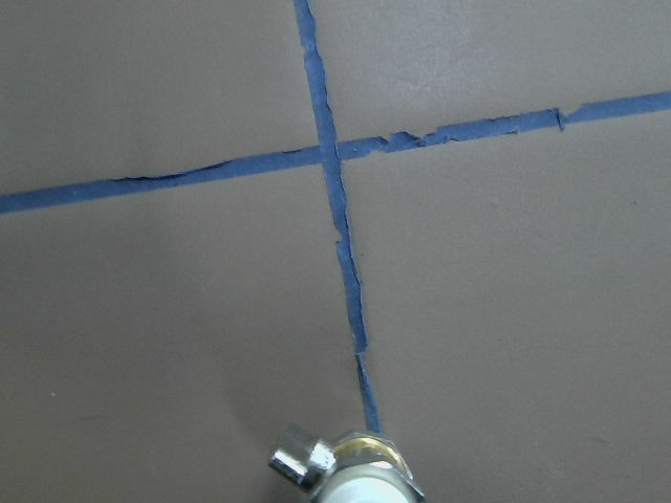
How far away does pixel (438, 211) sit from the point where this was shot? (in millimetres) It's about 259 millimetres away.
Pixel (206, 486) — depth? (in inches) Roughly 9.4 inches from the viewpoint.
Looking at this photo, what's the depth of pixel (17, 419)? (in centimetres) I'd say 24.4 centimetres.
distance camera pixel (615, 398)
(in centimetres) Looks like 24.5 centimetres.
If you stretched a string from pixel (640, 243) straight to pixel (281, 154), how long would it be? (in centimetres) Somewhere around 19.6 centimetres.
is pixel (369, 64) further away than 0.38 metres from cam no
